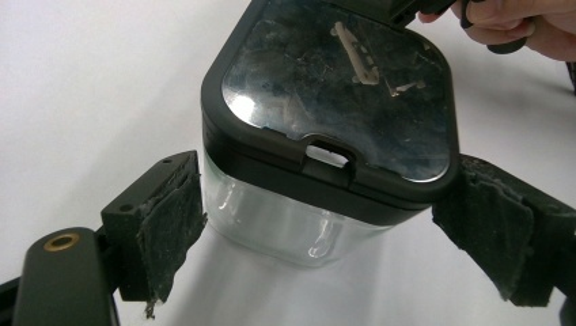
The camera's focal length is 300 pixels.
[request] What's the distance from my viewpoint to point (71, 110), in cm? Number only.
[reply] 15.9
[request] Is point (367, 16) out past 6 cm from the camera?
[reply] Yep.
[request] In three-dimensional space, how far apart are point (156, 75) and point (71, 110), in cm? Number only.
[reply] 5.1
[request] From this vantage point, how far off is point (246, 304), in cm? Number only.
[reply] 12.9
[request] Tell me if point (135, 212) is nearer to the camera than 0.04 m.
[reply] Nope.
